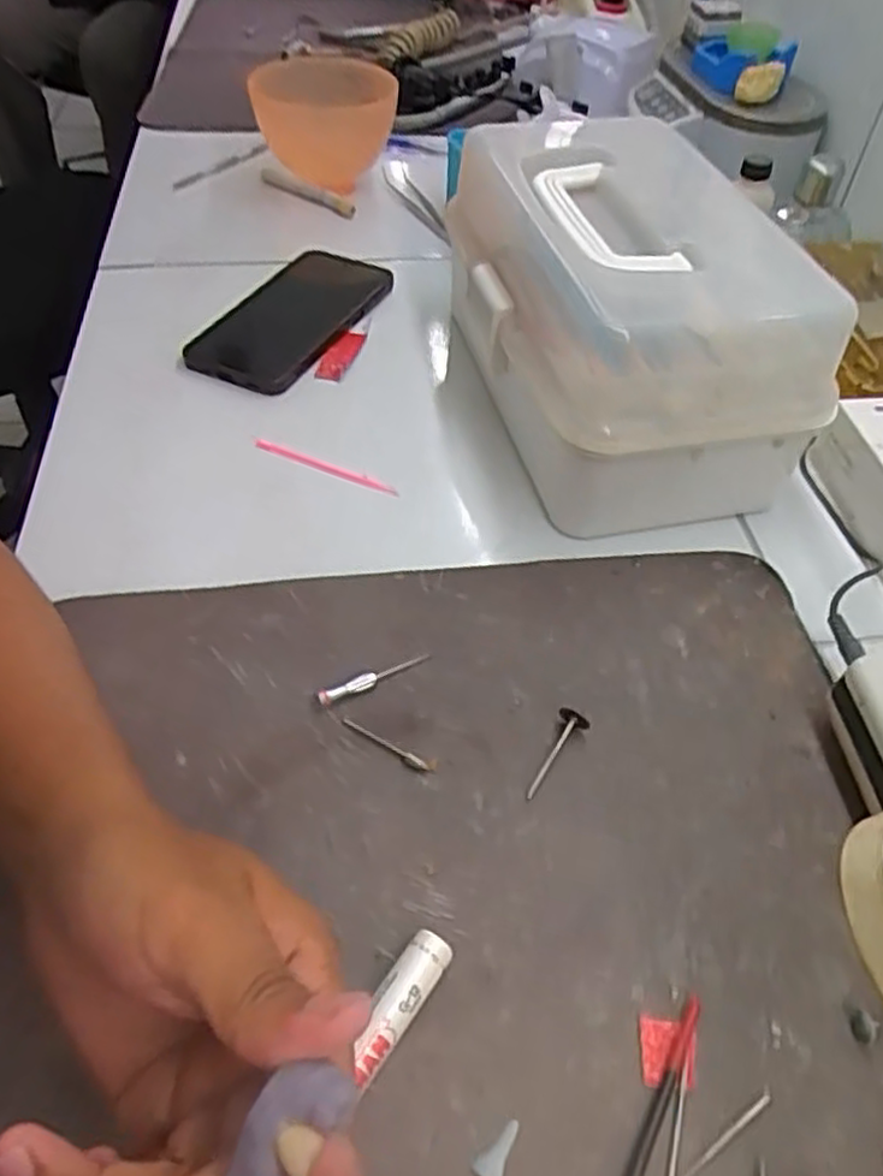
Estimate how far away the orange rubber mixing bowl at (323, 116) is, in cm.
70.2
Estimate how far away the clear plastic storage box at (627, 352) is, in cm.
47.7
